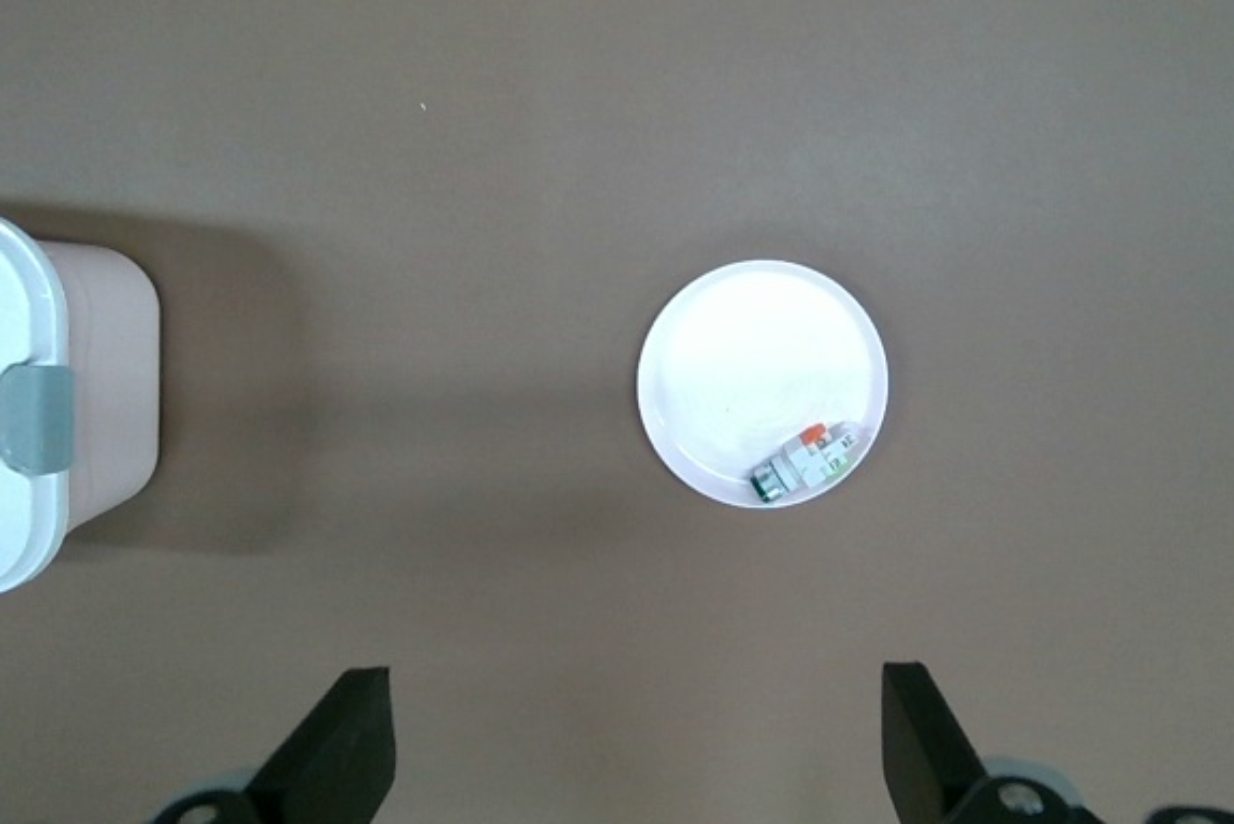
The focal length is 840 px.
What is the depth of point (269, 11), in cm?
60.1
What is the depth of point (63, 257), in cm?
53.3
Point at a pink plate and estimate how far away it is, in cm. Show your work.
Position in the image: (742, 364)
Opposite edges: (637, 385), (888, 385)
Apparent span = 888 - 637 = 251 px
Real span ≈ 18.6 cm
Distance from the camera = focal length · real span / apparent span = 840 · 18.6 / 251 = 62.2 cm
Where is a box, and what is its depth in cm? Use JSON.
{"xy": [76, 396], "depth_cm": 50.3}
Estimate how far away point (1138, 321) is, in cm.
61.9
